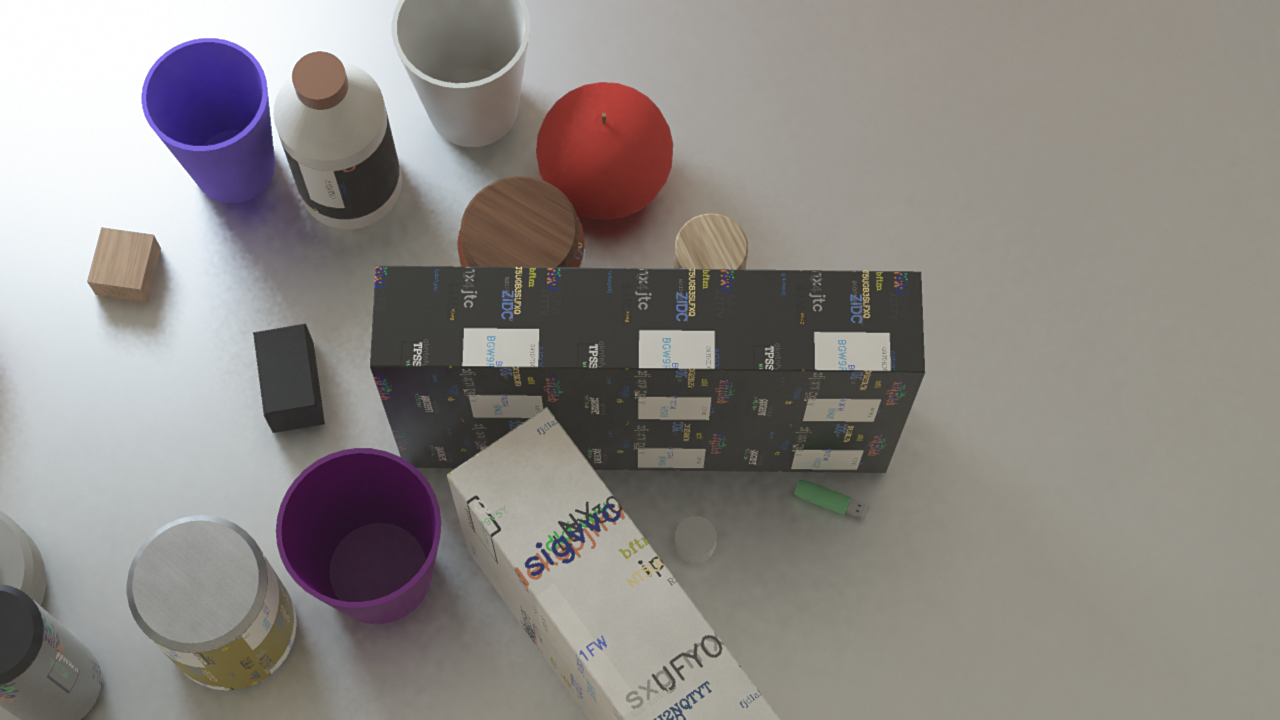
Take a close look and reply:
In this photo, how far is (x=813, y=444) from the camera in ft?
3.900

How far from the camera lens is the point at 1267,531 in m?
1.229

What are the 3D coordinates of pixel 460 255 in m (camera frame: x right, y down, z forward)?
(-0.102, -0.060, 1.199)

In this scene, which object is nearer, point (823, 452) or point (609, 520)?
point (609, 520)

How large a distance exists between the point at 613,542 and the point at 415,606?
18.4 centimetres

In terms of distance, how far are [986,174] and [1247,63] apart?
0.187 metres

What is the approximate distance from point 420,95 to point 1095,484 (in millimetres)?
461

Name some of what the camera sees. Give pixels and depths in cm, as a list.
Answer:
- can (212, 602): 109.9 cm

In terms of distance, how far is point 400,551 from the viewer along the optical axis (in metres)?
1.218

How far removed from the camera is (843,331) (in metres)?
1.081

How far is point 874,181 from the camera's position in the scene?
1.304m

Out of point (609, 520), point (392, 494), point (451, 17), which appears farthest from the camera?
point (451, 17)

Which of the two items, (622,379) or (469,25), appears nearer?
(622,379)

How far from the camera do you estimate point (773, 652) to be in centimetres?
120.3

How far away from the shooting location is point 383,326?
42.55 inches

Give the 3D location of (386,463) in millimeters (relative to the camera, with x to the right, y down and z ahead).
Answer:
(-138, 56, 1148)

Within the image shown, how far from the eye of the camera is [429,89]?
4.022 feet

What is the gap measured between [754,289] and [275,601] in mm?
308
